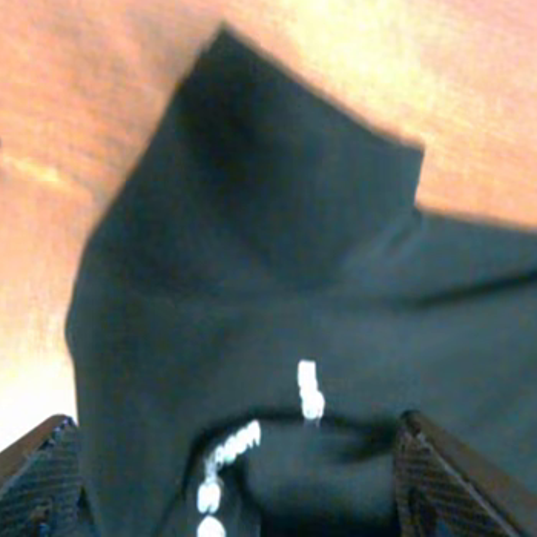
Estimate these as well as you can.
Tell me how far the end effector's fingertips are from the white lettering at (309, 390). About 0.173 metres.
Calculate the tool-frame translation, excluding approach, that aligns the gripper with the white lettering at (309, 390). Right: 0.043 metres, down: 0.102 metres.
